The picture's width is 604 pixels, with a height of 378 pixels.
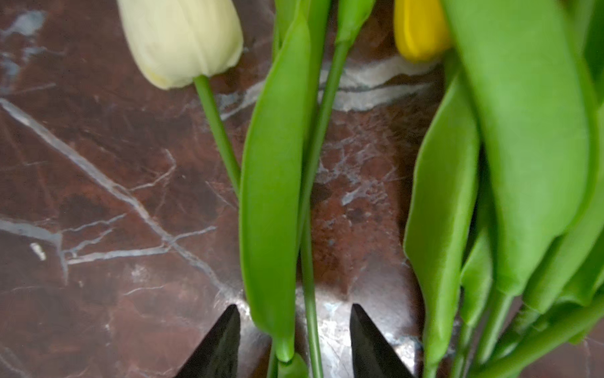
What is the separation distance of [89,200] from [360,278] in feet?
0.411

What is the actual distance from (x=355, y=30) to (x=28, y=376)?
0.213m

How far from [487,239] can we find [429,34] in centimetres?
6.8

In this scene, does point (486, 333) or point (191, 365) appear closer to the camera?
point (191, 365)

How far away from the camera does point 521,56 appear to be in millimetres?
49

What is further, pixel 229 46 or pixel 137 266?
pixel 137 266

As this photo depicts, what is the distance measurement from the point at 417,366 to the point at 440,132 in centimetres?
10.4

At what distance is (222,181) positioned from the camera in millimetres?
96

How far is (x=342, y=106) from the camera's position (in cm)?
9.1

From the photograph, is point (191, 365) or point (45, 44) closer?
point (191, 365)

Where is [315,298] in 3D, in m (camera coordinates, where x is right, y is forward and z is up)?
(0.006, 0.104, -0.047)

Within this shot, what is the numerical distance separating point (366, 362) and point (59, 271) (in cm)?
13.8

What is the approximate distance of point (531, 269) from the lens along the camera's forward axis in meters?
0.076

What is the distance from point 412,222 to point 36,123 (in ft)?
0.526

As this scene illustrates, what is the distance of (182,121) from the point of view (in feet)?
0.301

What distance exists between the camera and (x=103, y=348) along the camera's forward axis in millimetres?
108

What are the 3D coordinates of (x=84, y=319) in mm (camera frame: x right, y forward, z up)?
(-106, 105, -59)

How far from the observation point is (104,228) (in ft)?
0.323

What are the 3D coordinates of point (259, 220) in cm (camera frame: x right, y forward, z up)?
(-1.5, 7.6, -1.0)

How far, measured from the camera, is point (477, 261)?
88 mm

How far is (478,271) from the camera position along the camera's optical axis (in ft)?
0.290
